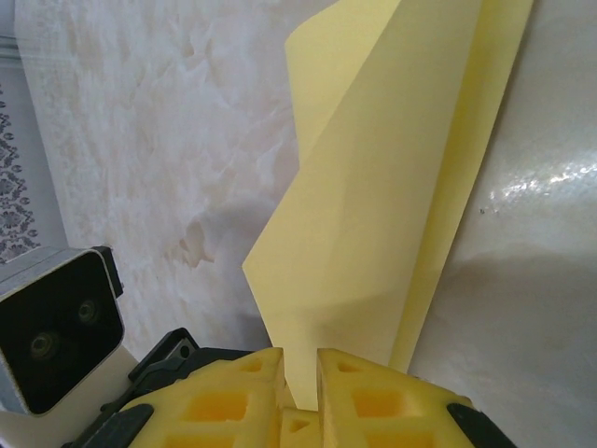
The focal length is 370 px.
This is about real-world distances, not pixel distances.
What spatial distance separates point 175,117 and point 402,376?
0.191 metres

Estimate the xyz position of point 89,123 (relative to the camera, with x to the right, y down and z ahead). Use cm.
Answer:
(-21.0, -10.4, 36.4)

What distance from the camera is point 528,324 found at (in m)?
0.088

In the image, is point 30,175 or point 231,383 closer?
point 231,383

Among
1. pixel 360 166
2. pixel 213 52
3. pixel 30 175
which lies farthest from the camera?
pixel 30 175

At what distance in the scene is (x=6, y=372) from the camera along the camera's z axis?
104mm

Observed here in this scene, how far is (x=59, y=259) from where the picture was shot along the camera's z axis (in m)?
0.123

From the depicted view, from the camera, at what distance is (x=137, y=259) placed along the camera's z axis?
1.071 feet

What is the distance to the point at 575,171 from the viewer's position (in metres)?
0.075

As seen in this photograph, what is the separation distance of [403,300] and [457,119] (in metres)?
0.056

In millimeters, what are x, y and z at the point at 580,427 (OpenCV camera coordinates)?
(65, 46, 84)

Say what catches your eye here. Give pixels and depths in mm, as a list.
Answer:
- paper (392, 187): 110 mm

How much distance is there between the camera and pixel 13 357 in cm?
10.5

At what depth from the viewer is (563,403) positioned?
86mm

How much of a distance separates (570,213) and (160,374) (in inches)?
5.82

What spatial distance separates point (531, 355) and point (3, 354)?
0.462 ft

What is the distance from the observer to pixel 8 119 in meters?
0.647

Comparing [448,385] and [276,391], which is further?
[448,385]
